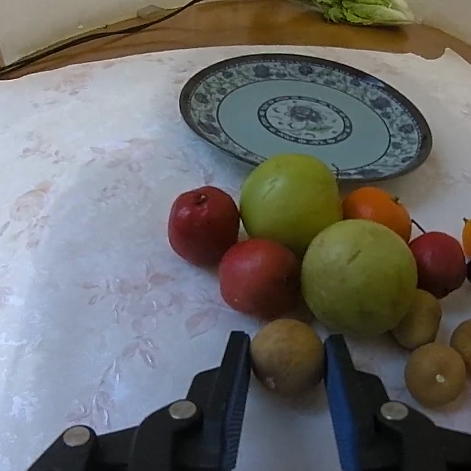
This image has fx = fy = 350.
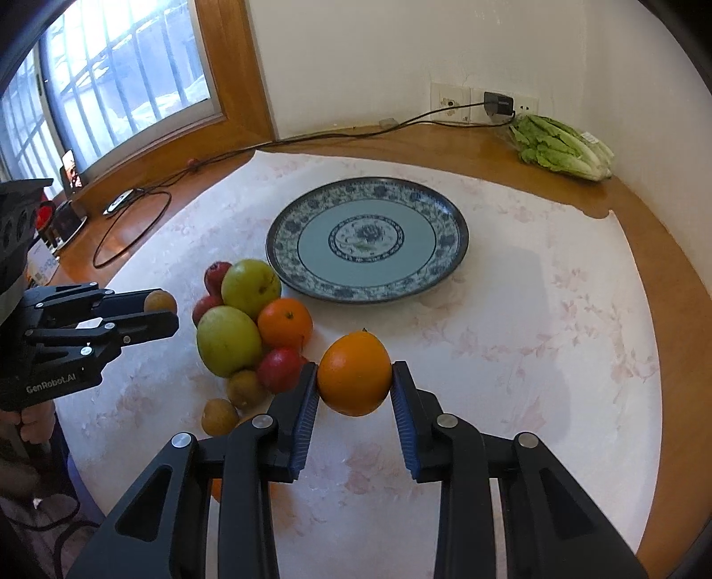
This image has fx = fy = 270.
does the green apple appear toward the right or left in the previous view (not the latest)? Right
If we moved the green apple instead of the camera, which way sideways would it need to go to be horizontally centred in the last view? Right
